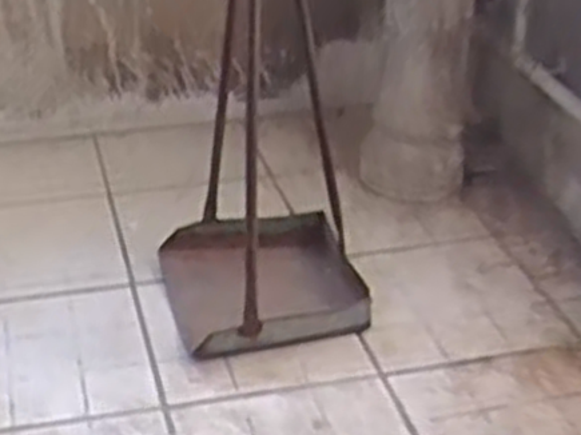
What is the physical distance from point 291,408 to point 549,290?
1.674 ft

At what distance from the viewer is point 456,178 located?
1.875 meters

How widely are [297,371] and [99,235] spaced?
50.3 centimetres

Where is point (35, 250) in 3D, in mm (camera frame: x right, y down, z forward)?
(-439, 55, 1765)

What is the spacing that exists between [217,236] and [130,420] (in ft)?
1.351

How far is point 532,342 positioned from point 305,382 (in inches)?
13.92

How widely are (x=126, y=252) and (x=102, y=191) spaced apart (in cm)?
24.6

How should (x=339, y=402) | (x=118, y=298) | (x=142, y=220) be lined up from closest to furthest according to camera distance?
(x=339, y=402) → (x=118, y=298) → (x=142, y=220)

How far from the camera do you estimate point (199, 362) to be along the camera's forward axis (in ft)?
4.867

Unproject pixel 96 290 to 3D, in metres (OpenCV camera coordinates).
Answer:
(-0.311, 0.116, 1.652)

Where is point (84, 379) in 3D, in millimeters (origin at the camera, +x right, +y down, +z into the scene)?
(-288, 227, 1434)

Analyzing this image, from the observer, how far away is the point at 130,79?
6.861ft

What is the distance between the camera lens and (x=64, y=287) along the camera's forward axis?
1.664 meters

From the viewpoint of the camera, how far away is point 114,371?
1457 millimetres

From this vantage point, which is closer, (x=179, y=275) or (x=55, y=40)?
(x=179, y=275)

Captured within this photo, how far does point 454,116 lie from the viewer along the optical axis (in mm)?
1913

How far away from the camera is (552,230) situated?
1.803 m

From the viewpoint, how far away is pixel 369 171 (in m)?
1.954

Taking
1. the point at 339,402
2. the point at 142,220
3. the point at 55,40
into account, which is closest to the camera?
the point at 339,402

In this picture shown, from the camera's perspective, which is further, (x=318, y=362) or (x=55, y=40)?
(x=55, y=40)

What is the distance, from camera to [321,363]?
4.922ft

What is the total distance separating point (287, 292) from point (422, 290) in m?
0.227

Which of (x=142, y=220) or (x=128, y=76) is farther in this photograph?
(x=128, y=76)
